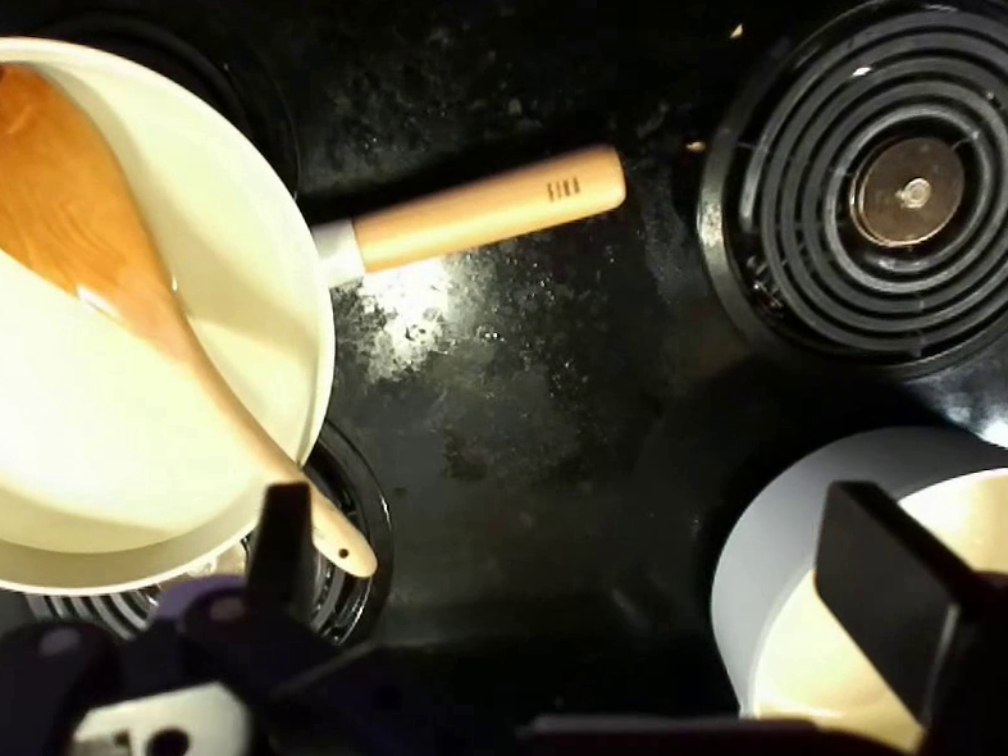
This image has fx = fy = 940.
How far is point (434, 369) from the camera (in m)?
0.56
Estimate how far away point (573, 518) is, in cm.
60.1
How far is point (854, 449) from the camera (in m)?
0.56
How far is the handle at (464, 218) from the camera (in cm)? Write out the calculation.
Actual size ~ 13.7 cm
Endpoints: (359, 250), (622, 171)
Size in pixels = sqrt((622 - 359)**2 + (250 - 171)**2) = 275 px
Distance = focal length * actual size / size in pixels = 940 * 13.7 / 275 = 46.8 cm
